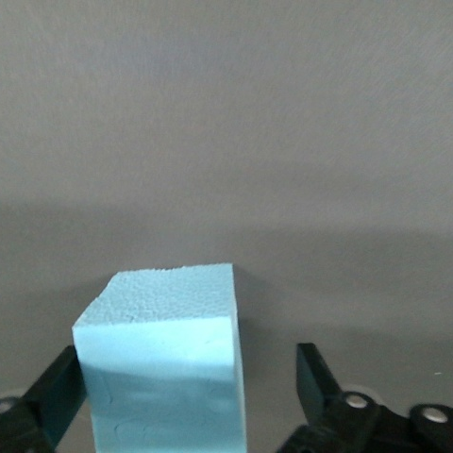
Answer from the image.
**From the jaws, how far left or right is the blue block? Round it. Answer in a sentence.**
The side-to-side move that centers the gripper on the blue block is 1 cm to the left.

